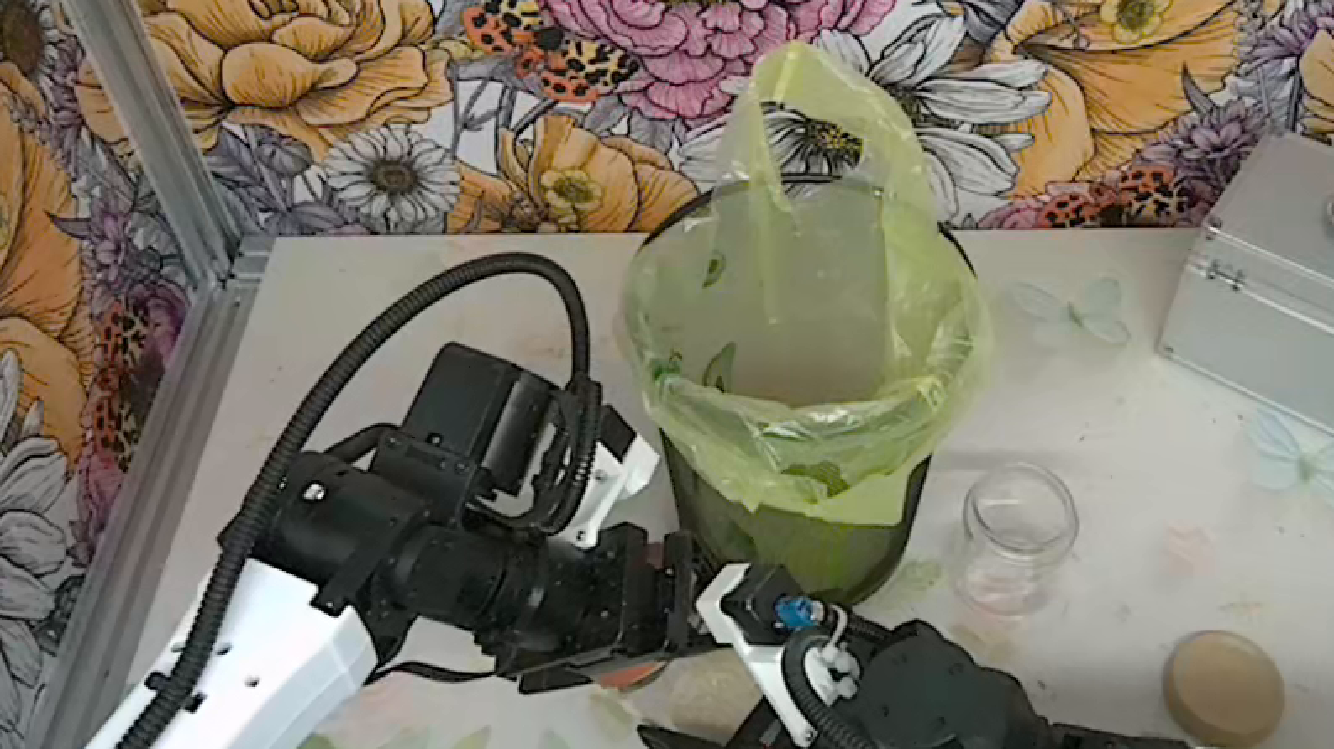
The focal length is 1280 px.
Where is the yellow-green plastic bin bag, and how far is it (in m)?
(808, 326), 0.987 m
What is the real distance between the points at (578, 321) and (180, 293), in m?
0.72
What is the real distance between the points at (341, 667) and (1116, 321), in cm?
84.9
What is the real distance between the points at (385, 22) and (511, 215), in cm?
23.6
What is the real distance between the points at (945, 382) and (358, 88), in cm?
65.8
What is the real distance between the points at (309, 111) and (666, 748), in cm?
74.2
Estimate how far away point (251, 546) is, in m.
0.49
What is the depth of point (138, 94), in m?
1.10
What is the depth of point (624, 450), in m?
0.72
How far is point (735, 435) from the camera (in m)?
0.76
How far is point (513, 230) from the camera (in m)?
1.27
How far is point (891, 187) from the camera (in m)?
0.88
